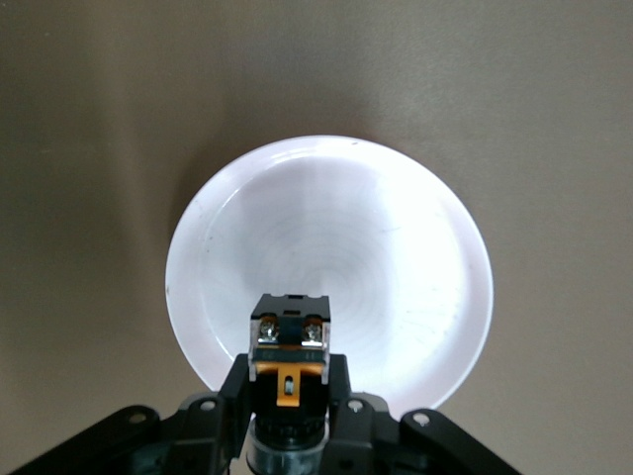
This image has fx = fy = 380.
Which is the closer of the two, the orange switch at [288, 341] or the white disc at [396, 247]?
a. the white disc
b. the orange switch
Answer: b
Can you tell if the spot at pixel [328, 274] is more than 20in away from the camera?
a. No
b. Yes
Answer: a
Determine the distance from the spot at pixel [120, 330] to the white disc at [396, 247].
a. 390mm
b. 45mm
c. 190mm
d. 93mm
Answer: c
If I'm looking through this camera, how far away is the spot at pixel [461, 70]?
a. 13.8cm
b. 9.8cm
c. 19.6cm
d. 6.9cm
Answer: c
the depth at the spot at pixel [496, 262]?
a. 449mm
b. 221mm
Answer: b
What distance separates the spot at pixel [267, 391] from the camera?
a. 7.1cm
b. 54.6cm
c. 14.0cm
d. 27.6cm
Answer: c
